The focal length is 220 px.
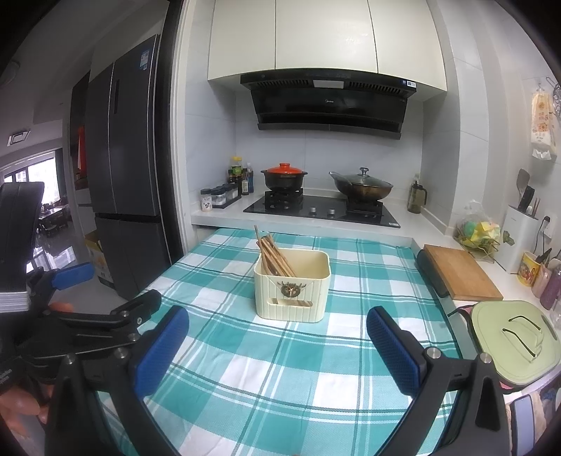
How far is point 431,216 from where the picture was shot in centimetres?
94.4

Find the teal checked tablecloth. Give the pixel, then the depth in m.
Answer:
[280,368], 0.351 m

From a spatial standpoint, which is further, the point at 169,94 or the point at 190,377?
the point at 169,94

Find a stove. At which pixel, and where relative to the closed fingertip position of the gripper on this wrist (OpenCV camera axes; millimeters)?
(320, 209), offset (220, -200, 924)

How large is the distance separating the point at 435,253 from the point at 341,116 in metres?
0.889

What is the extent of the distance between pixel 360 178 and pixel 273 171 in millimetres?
447

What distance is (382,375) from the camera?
31.4cm

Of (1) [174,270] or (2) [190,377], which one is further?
(1) [174,270]

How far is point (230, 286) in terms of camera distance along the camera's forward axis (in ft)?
1.925

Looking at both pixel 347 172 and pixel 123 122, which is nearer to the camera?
pixel 123 122

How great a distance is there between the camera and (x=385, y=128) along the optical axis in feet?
3.277

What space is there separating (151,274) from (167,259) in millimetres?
228

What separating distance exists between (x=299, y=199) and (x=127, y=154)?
994 millimetres

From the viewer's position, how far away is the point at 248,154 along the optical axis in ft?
4.497

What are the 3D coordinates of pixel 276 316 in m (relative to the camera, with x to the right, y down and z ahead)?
(-0.001, 0.166, 0.466)

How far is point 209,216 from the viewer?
0.968m

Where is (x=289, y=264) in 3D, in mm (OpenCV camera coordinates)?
(33, 54, 533)

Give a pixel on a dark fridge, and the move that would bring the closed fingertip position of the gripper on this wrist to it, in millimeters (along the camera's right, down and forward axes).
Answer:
(129,182), offset (-815, -368, 832)

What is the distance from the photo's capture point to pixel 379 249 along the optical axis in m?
0.779

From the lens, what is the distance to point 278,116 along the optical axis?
1.129m

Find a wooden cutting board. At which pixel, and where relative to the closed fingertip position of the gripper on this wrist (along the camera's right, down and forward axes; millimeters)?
(459, 270), offset (558, 50, 347)

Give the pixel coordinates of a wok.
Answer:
[361, 188]

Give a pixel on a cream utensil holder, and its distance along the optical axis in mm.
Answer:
(292, 284), 420 mm
